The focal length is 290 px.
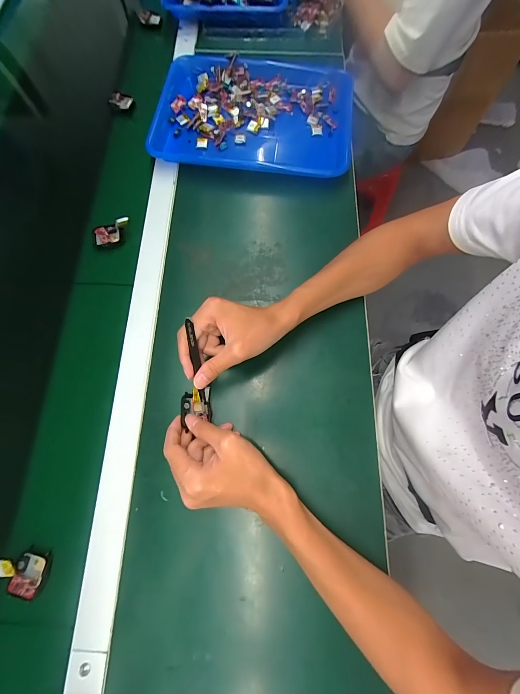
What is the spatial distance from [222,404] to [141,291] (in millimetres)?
255

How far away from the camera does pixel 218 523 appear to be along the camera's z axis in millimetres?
340

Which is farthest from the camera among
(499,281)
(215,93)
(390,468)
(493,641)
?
(493,641)

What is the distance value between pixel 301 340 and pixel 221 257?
0.176 m

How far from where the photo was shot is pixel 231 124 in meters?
0.502

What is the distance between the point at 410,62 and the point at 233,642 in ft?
3.171

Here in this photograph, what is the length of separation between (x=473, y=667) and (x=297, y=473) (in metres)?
0.211

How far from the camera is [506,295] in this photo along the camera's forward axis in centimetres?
29.7

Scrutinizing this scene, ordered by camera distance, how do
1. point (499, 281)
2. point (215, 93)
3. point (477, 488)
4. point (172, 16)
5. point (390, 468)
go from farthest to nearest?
point (172, 16), point (215, 93), point (390, 468), point (499, 281), point (477, 488)

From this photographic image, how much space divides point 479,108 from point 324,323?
4.811 ft

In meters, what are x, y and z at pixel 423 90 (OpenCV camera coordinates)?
(0.380, -0.595, 0.670)

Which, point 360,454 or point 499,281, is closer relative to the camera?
point 499,281

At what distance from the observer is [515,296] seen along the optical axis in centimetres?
28.7

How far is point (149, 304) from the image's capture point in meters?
0.485

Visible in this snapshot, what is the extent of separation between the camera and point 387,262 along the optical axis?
379mm

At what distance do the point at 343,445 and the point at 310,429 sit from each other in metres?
0.045

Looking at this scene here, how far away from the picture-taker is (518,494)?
0.247m

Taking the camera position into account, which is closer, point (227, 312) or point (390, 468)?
point (227, 312)

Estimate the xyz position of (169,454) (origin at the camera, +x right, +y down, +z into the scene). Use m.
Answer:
(-0.093, 0.111, 0.297)

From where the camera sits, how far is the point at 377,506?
0.336m

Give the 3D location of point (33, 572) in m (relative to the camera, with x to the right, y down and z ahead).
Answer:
(-0.254, 0.253, 0.323)

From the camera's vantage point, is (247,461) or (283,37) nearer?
(247,461)

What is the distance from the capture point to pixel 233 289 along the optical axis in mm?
424
